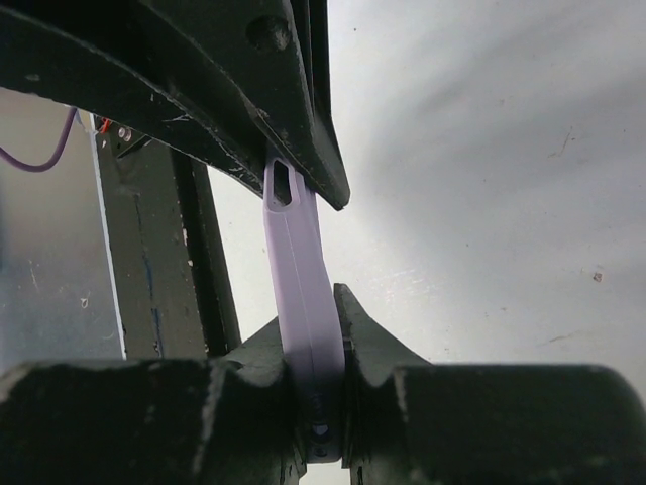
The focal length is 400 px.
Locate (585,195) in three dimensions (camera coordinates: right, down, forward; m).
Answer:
(0.129, -0.025, 0.195)

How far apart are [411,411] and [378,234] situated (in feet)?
0.73

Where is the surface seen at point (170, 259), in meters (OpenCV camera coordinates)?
(-0.147, 0.013, 0.367)

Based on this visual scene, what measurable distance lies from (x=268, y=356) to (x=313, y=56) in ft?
0.27

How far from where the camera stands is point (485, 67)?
0.728 ft

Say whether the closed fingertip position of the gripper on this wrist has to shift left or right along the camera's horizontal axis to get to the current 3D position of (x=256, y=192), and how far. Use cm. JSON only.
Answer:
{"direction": "left", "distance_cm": 2.1}

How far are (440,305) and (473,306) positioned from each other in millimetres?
19

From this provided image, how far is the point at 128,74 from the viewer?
0.08 m

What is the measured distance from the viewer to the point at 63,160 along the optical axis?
48.9 centimetres

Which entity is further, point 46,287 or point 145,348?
point 46,287

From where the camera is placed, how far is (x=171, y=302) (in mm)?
365

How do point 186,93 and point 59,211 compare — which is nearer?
point 186,93

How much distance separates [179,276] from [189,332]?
5.2 cm

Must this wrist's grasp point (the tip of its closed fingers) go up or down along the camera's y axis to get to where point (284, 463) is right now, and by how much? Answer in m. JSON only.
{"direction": "down", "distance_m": 0.028}

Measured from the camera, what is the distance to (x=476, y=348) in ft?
0.73

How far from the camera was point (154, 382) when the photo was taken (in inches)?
1.31

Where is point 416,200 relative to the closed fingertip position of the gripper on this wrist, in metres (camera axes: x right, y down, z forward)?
(0.056, -0.044, 0.093)

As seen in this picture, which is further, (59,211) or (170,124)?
(59,211)

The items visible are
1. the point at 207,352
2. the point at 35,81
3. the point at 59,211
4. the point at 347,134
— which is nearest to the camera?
the point at 35,81

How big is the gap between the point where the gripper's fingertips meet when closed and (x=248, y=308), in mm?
182

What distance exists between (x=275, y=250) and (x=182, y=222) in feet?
0.97

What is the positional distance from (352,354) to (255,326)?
240 millimetres

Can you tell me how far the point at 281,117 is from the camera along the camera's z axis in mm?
94

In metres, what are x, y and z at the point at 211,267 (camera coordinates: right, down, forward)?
(-0.104, 0.020, 0.353)

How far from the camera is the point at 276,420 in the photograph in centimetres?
6.7

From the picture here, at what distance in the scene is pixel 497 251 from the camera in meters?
0.22

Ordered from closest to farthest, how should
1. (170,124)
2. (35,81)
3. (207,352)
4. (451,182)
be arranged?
(35,81) → (170,124) → (451,182) → (207,352)
